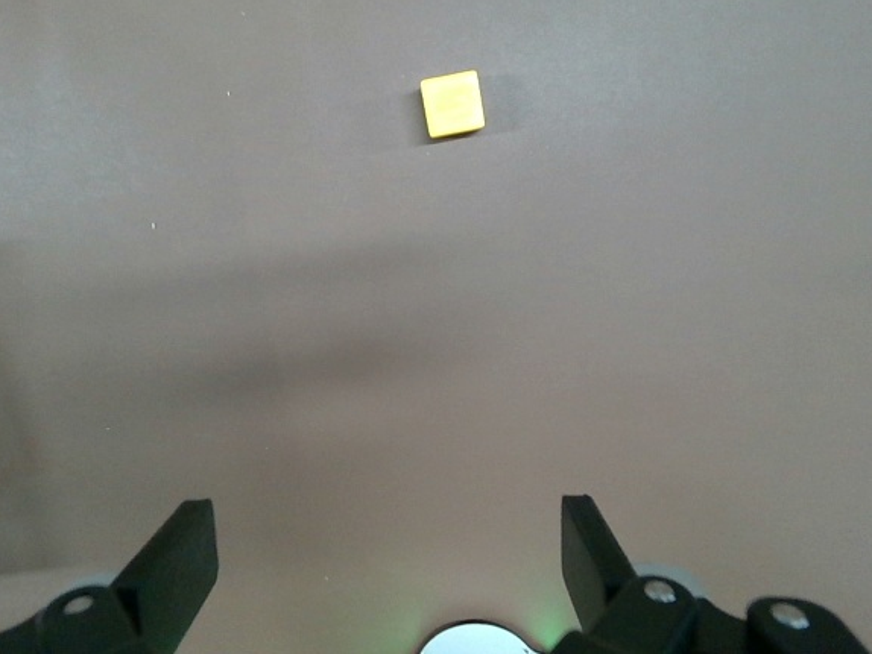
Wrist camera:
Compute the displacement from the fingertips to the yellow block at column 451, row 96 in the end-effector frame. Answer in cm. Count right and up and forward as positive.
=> [+3.6, +19.0, +37.7]
